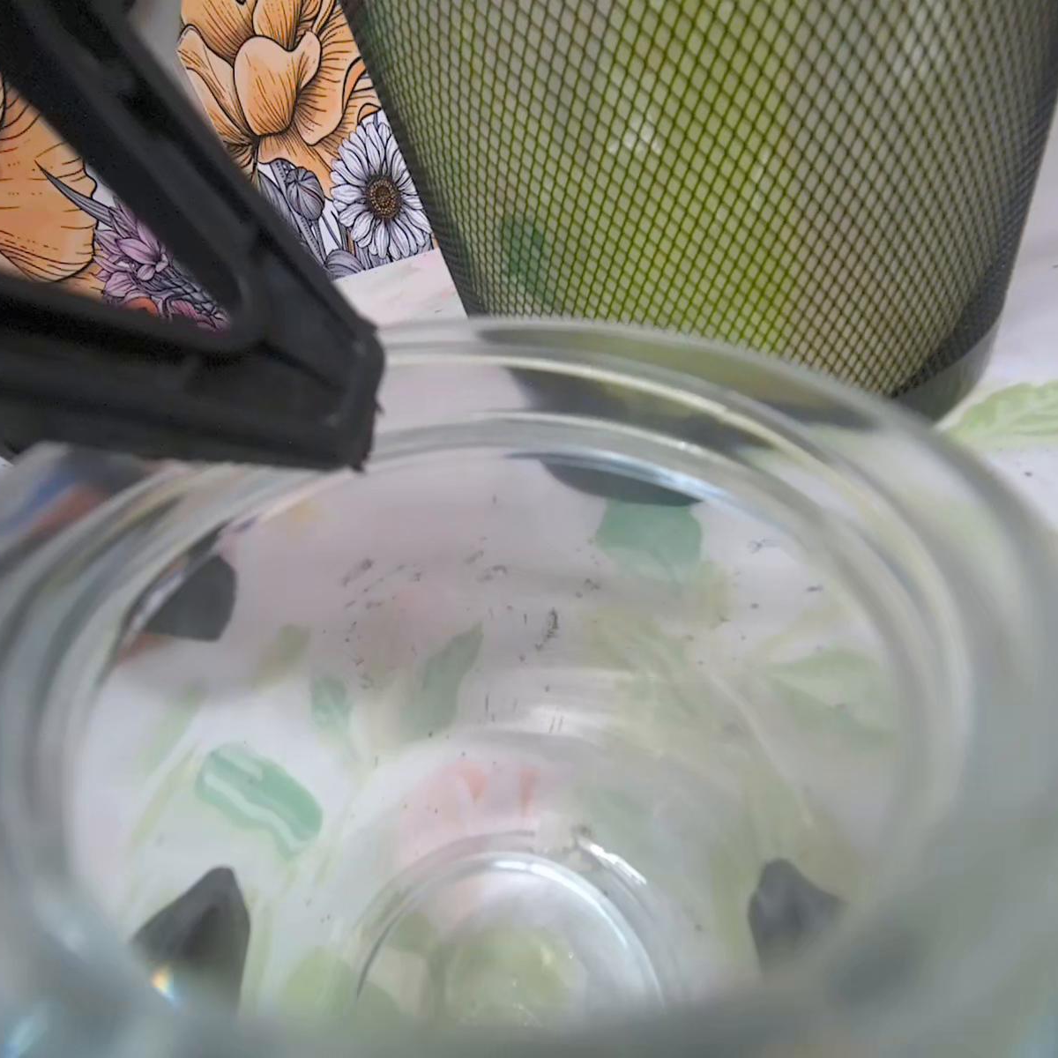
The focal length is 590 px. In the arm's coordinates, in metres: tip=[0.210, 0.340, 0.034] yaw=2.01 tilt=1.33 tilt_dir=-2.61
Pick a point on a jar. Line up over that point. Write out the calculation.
Jar: at (579, 733)
Going straight down, the gripper lands at: (553, 953)
Gap right in the picture ≈ 0.010 m
Gap up in the picture ≈ 0.043 m
Picture right, in the arm's axes = (cos(yaw), sin(yaw)) = (cos(2.01), sin(2.01)) = (-0.425, 0.905)
Picture up, in the arm's axes = (-sin(yaw), cos(yaw)) = (-0.905, -0.425)
Move = gap right × picture right + gap up × picture up = 0.010 × (-0.425, 0.905) + 0.043 × (-0.905, -0.425) = (-0.043, -0.009) m
Target = tip + move = (0.210, 0.340) + (-0.043, -0.009) = (0.167, 0.331) m
Distance to move = √((-0.043)² + (-0.009)²) = 0.044 m
Lined up already (within 0.02 m)? 0.044 ≥ 0.02, so no
